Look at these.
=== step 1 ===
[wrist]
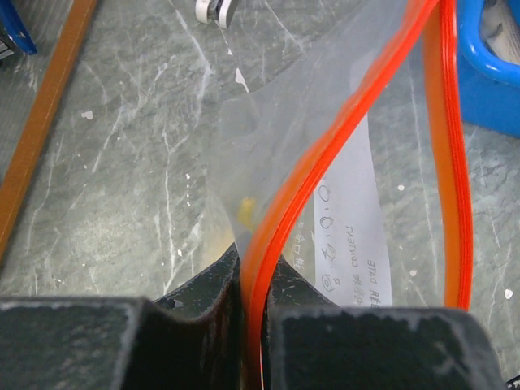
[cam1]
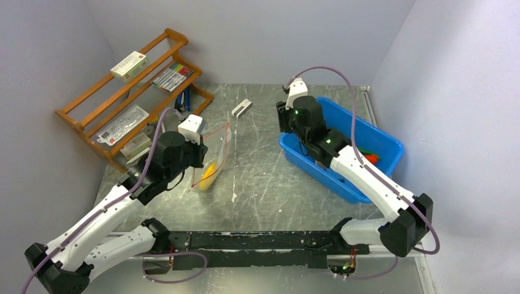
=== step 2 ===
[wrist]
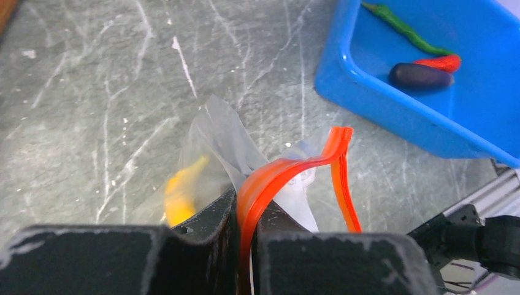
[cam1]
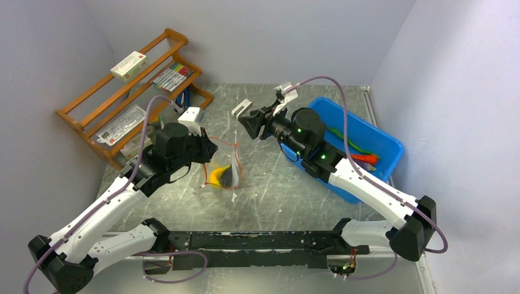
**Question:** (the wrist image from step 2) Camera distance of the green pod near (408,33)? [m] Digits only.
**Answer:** 0.553

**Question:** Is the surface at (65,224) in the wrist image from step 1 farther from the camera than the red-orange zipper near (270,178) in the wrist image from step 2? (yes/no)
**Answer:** yes

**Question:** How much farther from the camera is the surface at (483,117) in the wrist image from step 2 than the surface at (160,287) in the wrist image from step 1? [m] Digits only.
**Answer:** 0.159

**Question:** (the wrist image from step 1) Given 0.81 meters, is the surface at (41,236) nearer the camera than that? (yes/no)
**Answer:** yes

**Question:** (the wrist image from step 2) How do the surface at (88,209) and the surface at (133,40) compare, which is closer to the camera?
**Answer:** surface at (88,209)

